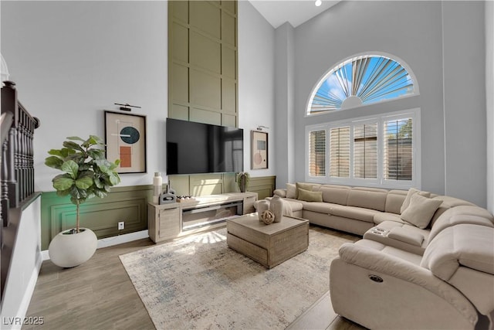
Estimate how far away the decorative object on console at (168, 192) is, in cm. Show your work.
Endpoints: (168, 180), (168, 203)
Actual size ≈ 38.4 cm
Apparent size = 203 − 180 = 23 px
Focal length ≈ 210 px
Distance from the camera = focal length × actual size / apparent size = 210 × 38.4 / 23 = 350.6 cm
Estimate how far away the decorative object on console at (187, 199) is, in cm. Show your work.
Endpoints: (176, 199), (195, 198)
Actual size ≈ 35.6 cm
Apparent size = √((195 − 176)² + (199 − 198)²) = 19 px
Distance from the camera = focal length × actual size / apparent size = 210 × 35.6 / 19 = 393.5 cm
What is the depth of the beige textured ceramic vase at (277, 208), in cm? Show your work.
Endpoints: (276, 195), (276, 222)
Actual size ≈ 38.2 cm
Apparent size = 222 − 195 = 27 px
Distance from the camera = focal length × actual size / apparent size = 210 × 38.2 / 27 = 297.1 cm
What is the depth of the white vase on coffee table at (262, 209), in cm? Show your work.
Endpoints: (261, 200), (261, 220)
Actual size ≈ 29.0 cm
Apparent size = 220 − 200 = 20 px
Distance from the camera = focal length × actual size / apparent size = 210 × 29.0 / 20 = 304.5 cm
